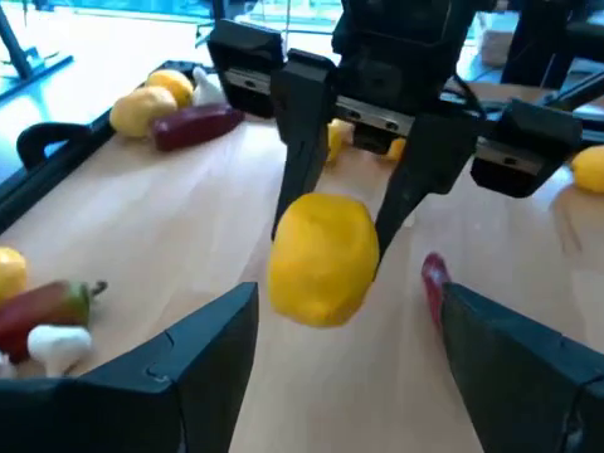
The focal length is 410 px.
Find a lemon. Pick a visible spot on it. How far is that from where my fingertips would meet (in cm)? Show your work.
Where the fingertips would meet: pixel (351, 301), depth ~ 11.0 cm
Lemon: pixel (324, 259), depth ~ 16.6 cm
Forward = object depth - fingertip depth = 16.6 - 11.0 = 5.6 cm
Right of the fingertips ~ -0.6 cm
Down from the fingertips ~ -0.7 cm
Distance = sqrt(forward**2 + right**2 + down**2) = sqrt(5.6**2 + (-0.6)**2 + (-0.7)**2) = 5.7 cm
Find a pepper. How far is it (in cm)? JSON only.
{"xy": [54, 303], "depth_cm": 29.3}
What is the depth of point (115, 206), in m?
0.41
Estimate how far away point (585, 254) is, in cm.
37.6
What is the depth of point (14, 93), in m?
2.39
